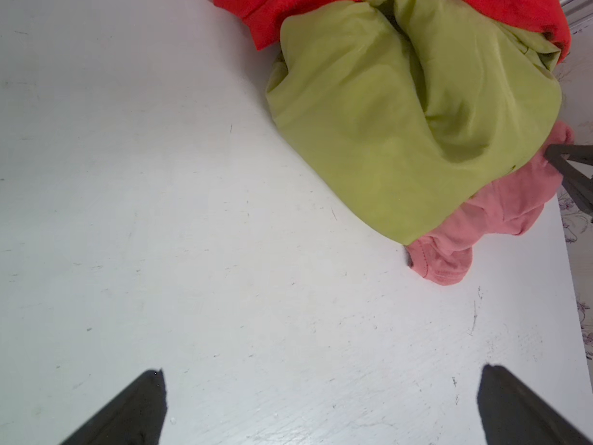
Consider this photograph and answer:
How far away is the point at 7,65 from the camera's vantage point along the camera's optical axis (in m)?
0.181

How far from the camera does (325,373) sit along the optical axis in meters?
0.261

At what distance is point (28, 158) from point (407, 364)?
1.037 feet

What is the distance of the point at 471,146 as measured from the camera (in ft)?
0.646

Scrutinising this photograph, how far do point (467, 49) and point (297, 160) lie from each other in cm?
14.0

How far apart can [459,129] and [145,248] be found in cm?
20.8

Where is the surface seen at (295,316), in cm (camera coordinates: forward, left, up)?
(25.1, -0.1, -6.5)

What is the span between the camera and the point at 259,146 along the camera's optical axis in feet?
0.813

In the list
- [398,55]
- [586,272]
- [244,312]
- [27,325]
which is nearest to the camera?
[27,325]

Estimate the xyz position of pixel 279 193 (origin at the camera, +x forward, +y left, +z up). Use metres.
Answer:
(0.253, 0.012, 0.022)

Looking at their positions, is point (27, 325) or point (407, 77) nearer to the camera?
point (27, 325)

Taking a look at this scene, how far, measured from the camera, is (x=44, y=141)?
0.610 ft

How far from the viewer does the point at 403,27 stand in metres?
0.204

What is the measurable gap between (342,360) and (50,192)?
0.224m

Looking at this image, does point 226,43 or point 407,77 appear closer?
point 407,77

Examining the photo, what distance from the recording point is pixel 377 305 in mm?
293

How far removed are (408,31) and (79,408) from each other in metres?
0.279

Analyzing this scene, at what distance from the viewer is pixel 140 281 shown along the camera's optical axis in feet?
0.668

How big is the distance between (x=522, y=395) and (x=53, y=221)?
218mm

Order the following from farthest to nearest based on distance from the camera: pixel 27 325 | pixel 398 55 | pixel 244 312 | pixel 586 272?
pixel 586 272 > pixel 244 312 > pixel 398 55 > pixel 27 325

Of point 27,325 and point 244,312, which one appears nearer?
point 27,325

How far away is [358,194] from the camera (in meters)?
0.232

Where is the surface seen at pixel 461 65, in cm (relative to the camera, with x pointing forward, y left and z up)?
(19.5, -10.8, 9.5)
